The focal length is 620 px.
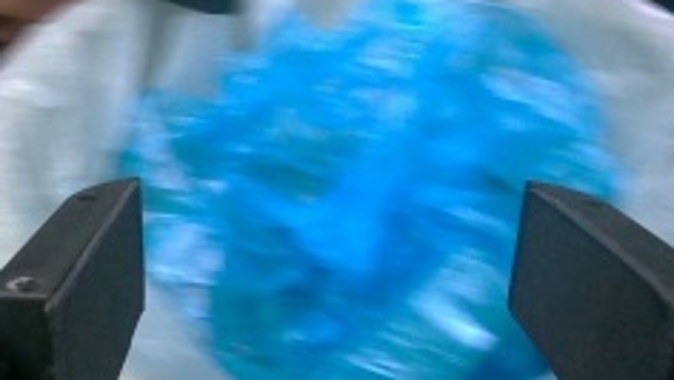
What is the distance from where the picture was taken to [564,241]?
9.9 centimetres

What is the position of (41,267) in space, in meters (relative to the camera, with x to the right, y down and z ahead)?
(-0.036, 0.009, 0.072)

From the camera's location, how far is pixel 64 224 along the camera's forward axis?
84mm

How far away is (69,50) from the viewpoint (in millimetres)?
202

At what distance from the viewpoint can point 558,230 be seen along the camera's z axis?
0.327 feet

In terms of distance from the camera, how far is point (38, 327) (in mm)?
66

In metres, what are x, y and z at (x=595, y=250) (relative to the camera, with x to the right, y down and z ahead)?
(0.035, 0.008, 0.091)

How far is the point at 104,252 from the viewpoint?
8.3 cm

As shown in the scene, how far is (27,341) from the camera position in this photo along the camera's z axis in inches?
2.64

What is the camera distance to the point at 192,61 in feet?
0.75

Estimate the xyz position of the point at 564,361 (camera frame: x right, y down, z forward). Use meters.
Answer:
(0.034, 0.026, 0.098)

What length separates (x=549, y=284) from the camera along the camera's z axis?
104 millimetres
